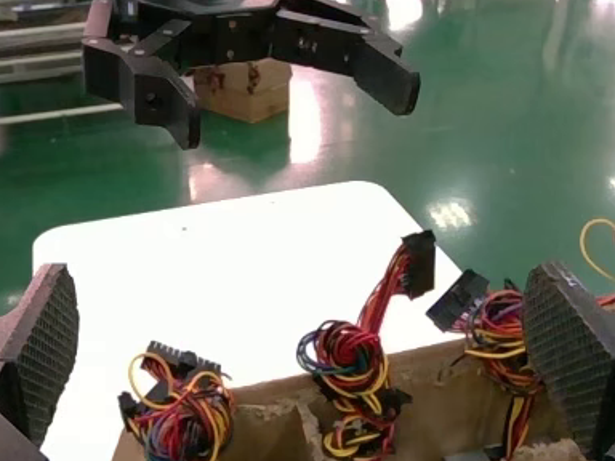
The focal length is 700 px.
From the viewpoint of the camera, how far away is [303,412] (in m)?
0.41

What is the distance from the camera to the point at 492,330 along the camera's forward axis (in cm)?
41.7

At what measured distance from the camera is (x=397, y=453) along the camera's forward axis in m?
0.47

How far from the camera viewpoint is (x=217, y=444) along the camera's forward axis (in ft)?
1.12

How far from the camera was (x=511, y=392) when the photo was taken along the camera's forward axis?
0.46 metres

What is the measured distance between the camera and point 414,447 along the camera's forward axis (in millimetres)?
474

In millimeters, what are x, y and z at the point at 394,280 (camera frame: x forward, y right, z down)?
(466, 56, 33)

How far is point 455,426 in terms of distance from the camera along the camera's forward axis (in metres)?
0.48

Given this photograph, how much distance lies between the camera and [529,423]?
478 mm

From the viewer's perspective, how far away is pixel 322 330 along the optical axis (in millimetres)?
400
